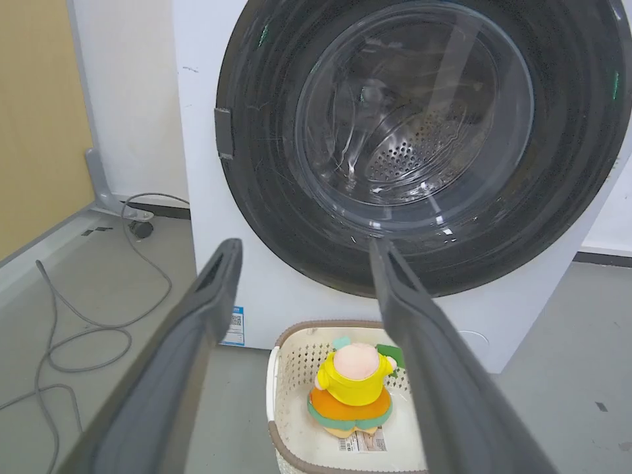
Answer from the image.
more distant of the door at (x=421, y=145) / the surface at (x=509, y=342): The surface at (x=509, y=342).
straight-line distance the door at (x=421, y=145) to the surface at (x=382, y=115): 2.9 inches.
deeper of the surface at (x=616, y=251) and the surface at (x=382, y=115): The surface at (x=616, y=251).
direct distance the surface at (x=474, y=236)–the surface at (x=509, y=342): 11.2 inches.
the surface at (x=474, y=236) z-depth: 18.7 inches.
the surface at (x=616, y=251) to the surface at (x=131, y=283) dist: 61.5 inches.
the surface at (x=445, y=282) to the surface at (x=474, y=145) straight line: 8.2 inches.
